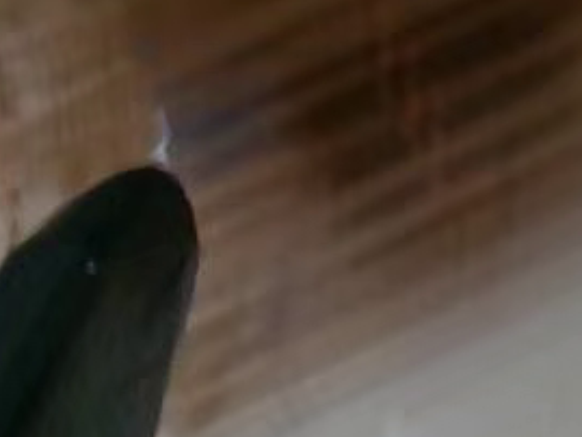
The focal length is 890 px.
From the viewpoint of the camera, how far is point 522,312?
0.828m

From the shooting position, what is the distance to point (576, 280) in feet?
2.711

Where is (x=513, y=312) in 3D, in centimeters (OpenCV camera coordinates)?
(21.2, 9.0, 82.8)

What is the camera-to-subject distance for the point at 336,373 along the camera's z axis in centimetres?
83.9

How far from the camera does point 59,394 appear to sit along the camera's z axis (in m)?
0.068

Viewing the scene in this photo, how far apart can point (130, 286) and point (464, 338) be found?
2.557 ft

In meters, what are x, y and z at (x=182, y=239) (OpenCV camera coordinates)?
(-0.012, 0.002, 0.101)

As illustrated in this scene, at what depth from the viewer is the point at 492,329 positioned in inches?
32.64

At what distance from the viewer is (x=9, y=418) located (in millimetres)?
65

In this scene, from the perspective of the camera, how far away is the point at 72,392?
0.070m

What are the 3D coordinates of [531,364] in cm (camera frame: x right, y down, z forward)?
(22.9, 14.0, 83.3)

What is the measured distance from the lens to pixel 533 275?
817 millimetres

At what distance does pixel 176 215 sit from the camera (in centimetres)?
9.9
